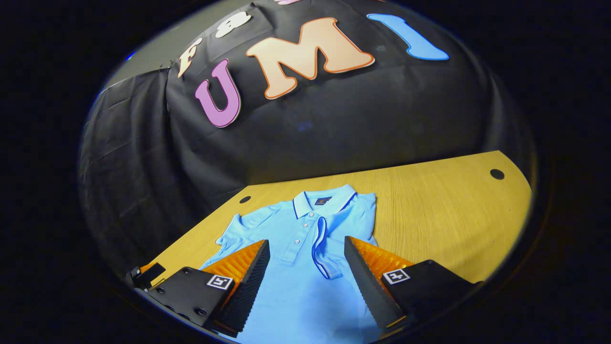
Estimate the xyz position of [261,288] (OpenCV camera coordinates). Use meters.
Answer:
(-0.074, 0.214, 0.182)

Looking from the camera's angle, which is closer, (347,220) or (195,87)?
(347,220)

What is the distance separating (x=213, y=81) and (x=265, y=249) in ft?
2.266

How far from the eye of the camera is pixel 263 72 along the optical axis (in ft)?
1.226

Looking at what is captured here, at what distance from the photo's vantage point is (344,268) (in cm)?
17.5

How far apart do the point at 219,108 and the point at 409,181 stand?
2.332 ft

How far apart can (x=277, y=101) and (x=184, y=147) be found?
27.77 inches

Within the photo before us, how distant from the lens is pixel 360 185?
0.398 metres

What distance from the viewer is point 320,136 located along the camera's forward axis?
0.453 meters

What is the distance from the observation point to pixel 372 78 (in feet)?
0.989

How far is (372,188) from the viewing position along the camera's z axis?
1.186 feet

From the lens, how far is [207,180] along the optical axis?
29.59 inches

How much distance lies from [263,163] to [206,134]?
0.349m

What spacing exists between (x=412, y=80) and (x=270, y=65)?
0.427 meters

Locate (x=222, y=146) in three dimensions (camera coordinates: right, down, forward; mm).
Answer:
(-371, -151, 601)

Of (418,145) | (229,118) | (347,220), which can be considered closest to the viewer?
(347,220)

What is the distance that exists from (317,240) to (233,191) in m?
0.642

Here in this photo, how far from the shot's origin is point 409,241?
0.180 metres

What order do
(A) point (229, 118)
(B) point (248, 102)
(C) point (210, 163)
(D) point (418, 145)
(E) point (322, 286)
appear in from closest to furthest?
(E) point (322, 286) → (D) point (418, 145) → (B) point (248, 102) → (A) point (229, 118) → (C) point (210, 163)

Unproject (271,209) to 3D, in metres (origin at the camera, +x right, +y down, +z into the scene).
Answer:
(-0.098, 0.108, 0.426)

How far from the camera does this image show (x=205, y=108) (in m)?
0.508

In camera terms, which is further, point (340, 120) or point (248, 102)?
point (248, 102)

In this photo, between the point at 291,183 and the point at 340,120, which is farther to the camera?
the point at 291,183
